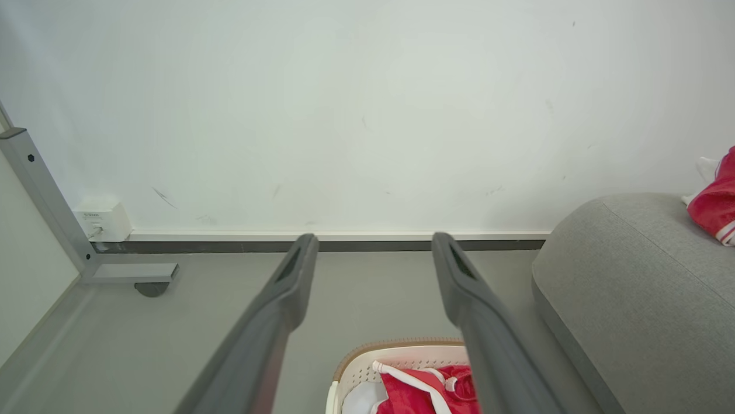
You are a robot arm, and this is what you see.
Let me know the depth of pixel (196, 41). Round it.

52 centimetres

Of pixel (209, 13) and pixel (88, 155), which has the smaller depth?

Pixel (209, 13)

What is the depth value of pixel (122, 130)? Round it.

59 centimetres

Which is nearest the camera out of pixel (650, 252) and pixel (297, 10)?

Pixel (650, 252)

Not the pixel distance, the real one: how far is pixel (209, 13) from pixel (88, 155)? Round it.

42 centimetres

What distance separates pixel (533, 149) from the camera? Round it.

71 centimetres

